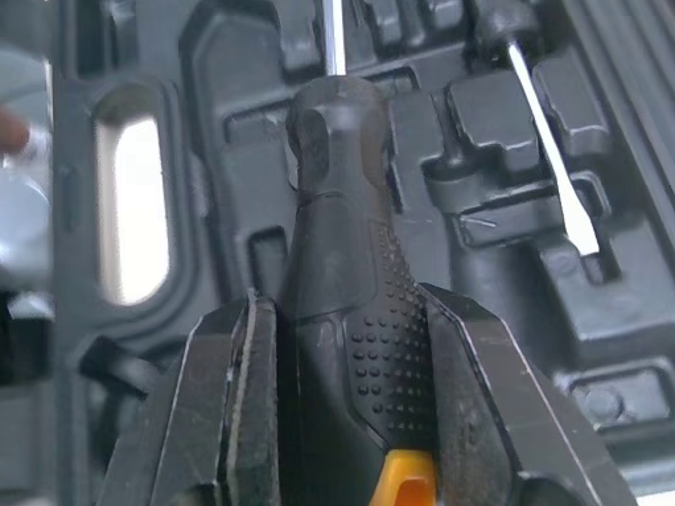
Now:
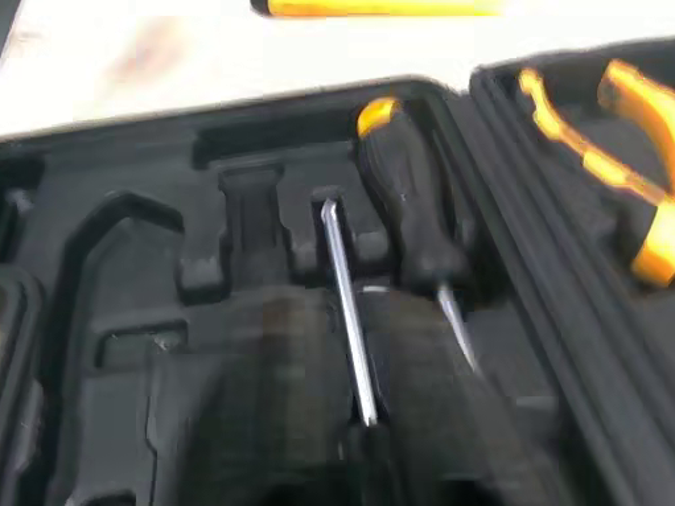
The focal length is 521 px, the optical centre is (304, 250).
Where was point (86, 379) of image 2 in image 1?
[223, 152]
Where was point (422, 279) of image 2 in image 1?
[494, 38]
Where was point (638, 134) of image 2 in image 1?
out of view
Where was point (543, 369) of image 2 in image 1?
[598, 101]
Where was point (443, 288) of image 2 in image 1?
[512, 44]
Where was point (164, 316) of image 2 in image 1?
[275, 96]
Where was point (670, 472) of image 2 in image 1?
out of view
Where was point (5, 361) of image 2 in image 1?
[166, 142]
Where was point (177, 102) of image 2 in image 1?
out of view
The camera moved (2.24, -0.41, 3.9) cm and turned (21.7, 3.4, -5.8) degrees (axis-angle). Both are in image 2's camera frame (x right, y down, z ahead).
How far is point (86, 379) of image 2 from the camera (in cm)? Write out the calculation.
In image 1: (223, 152)
Lens distortion: small
Without the rotation = (223, 152) rotated by (-21.7, -3.4, 5.8) degrees = (191, 342)
Shift in x = 191 - 86 = 105 px
Pixels from centre = 191 - 304 = -113 px
Depth = (focal length × move right - pixels from centre × move ahead) / shift = (521 × 2.24 - (-113) × 3.9) / 105 = (1167.04 - (-440.7)) / 105 = 1607.74 / 105 = 15.3 cm
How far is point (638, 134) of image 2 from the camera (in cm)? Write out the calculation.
In image 1: out of view, so can't triangulate
Depth by eye ≈ 17.0 cm
